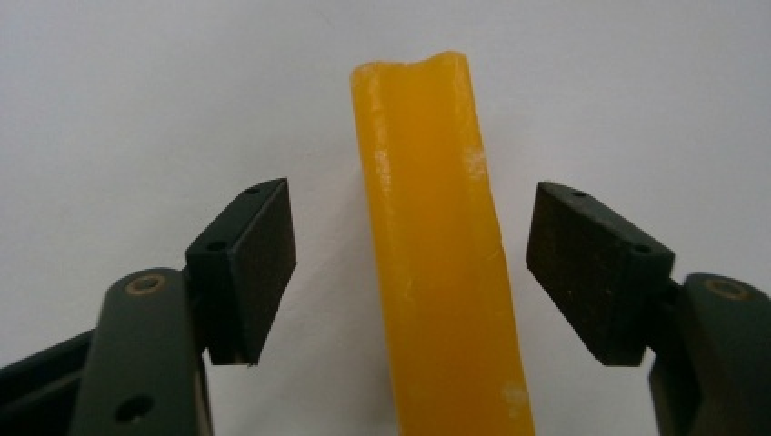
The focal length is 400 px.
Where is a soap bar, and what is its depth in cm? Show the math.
Location: (442, 277)
Edges: (377, 260), (499, 240)
Apparent size = √((499 − 377)² + (260 − 240)²) = 124 px
Physical size ≈ 2.7 cm
Distance from the camera = focal length × physical size / apparent size = 400 × 2.7 / 124 = 8.7 cm
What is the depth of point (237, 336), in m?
0.08
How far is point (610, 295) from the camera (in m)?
0.08
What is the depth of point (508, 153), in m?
0.16
